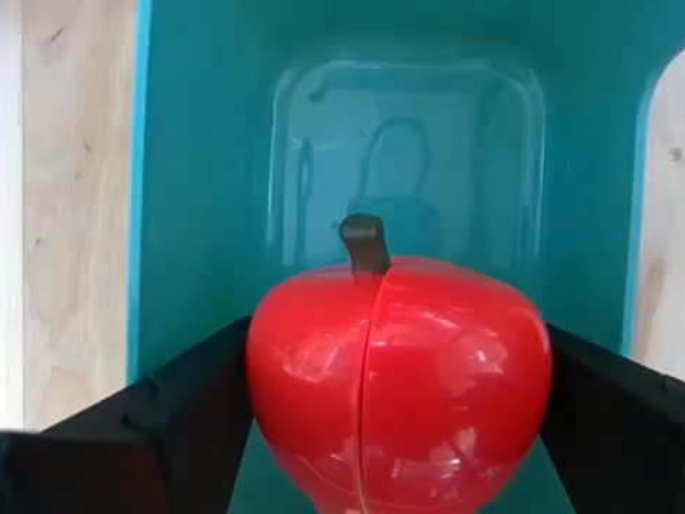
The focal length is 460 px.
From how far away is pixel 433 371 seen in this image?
0.07 metres

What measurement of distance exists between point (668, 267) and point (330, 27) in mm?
120

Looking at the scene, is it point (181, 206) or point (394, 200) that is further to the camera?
point (394, 200)

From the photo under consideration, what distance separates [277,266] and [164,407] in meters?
0.08

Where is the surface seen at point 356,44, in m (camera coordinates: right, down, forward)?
(0.004, -0.060, 0.131)

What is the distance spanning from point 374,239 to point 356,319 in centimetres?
1.6

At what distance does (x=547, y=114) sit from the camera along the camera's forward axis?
5.06 inches

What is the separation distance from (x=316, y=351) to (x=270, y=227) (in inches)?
2.88

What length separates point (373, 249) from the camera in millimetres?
81

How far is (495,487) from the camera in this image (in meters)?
0.07

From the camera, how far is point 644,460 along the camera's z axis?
0.07 m

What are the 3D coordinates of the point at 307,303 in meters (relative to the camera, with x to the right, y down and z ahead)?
(-0.006, 0.008, 0.077)

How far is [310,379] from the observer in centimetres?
7.0

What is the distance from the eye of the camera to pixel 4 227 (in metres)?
0.15

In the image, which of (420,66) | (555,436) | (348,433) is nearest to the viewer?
(348,433)

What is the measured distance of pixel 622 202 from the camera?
0.10 meters

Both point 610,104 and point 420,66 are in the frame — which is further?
point 420,66

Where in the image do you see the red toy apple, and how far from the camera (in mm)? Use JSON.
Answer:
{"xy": [398, 386], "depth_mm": 67}
